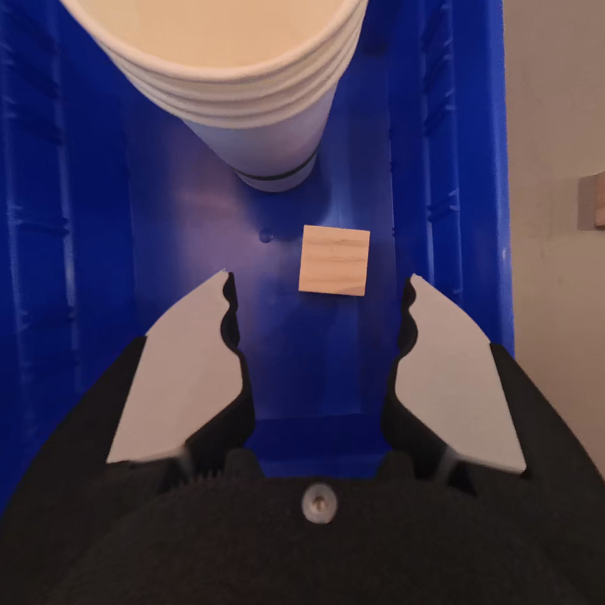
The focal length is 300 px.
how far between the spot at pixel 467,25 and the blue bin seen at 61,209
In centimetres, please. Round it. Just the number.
21
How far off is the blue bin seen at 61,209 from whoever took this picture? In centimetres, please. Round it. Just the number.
16
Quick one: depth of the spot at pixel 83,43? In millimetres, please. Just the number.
179
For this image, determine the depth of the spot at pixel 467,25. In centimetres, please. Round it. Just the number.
12
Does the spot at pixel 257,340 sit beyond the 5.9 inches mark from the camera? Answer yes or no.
Yes
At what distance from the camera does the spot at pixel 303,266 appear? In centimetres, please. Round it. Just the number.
17
